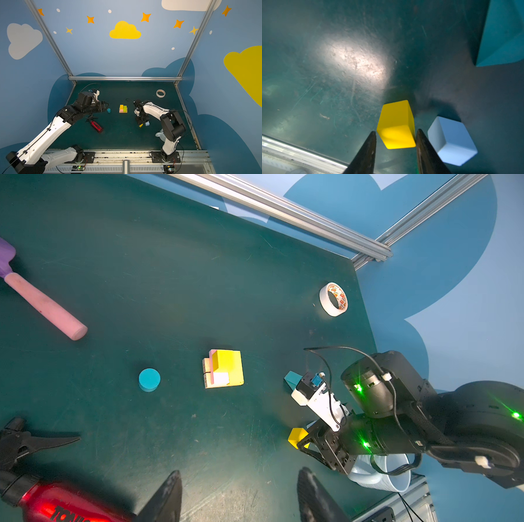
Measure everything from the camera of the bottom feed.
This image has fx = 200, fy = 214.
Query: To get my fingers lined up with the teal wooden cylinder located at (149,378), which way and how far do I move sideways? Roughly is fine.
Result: 13 cm left.
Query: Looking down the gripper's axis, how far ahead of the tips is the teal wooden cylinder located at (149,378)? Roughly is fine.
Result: 20 cm.
